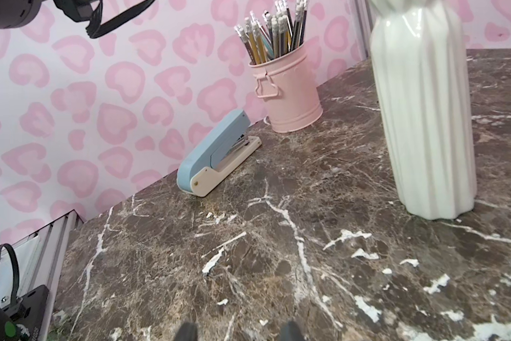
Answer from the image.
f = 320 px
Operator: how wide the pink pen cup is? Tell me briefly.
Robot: Roughly 9.3cm.
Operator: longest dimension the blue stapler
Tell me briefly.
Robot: It's about 14.5cm long.
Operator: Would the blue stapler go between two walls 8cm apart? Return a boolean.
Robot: true
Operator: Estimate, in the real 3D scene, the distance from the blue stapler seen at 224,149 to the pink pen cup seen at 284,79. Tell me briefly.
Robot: approx 13.5cm
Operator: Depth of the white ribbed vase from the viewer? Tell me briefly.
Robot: 20.8cm, roughly.
